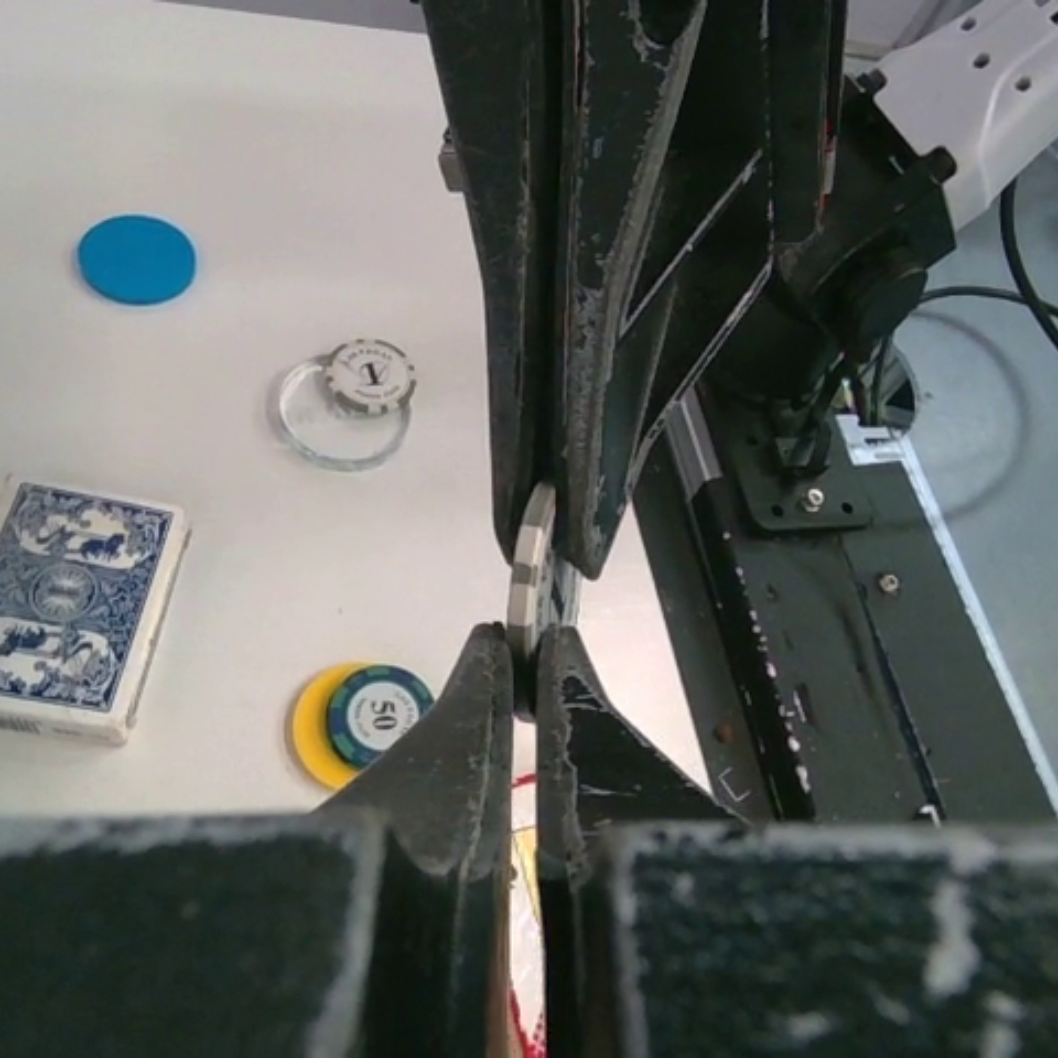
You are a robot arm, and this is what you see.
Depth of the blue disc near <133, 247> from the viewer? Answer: Roughly 17in
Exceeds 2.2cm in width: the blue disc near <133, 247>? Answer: Yes
